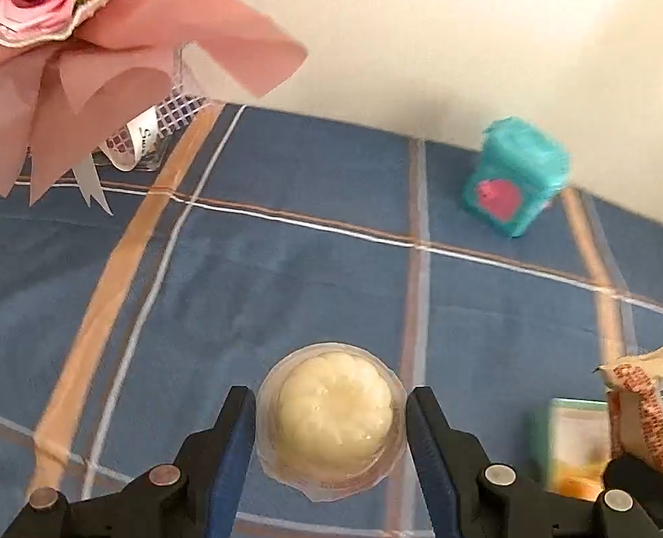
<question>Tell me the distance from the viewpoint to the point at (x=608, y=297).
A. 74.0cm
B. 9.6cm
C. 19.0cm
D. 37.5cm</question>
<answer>D</answer>
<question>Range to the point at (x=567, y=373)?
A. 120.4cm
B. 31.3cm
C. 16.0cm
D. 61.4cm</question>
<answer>B</answer>
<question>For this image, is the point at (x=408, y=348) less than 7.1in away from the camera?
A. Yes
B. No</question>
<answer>B</answer>
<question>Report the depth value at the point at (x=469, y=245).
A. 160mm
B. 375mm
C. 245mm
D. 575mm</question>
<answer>B</answer>
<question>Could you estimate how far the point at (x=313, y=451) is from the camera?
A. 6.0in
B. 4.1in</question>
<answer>B</answer>
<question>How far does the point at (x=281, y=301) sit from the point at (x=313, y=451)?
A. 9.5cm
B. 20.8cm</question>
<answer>B</answer>
